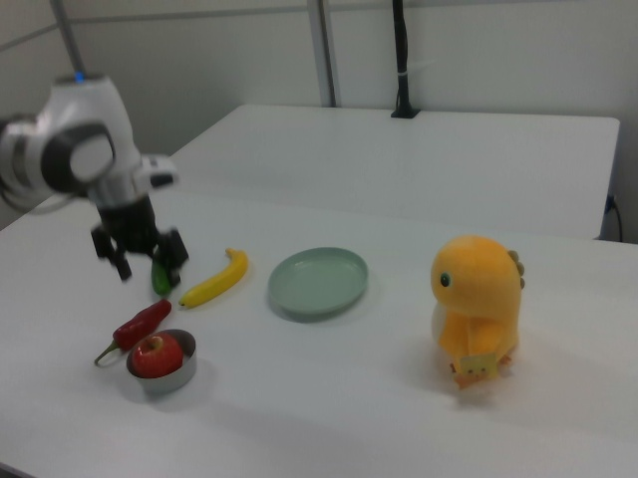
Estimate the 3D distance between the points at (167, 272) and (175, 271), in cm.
1.5
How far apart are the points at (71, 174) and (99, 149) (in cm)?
5.1
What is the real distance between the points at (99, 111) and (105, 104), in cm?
1.3
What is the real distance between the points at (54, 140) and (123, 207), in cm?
18.0
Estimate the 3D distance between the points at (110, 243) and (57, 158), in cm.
27.6
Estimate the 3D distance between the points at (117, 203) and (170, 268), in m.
0.139
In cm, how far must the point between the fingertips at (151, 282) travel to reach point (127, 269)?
4.7
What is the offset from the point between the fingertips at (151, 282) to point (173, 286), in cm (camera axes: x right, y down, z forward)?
4.4, 0.4, -2.6
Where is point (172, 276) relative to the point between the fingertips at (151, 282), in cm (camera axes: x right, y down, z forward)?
4.4, -1.2, -3.5
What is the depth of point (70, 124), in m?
0.744
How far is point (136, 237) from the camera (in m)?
0.920
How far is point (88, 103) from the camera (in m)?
0.766
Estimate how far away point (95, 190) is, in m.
0.840
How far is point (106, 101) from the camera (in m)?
0.786
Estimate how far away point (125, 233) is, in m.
0.888
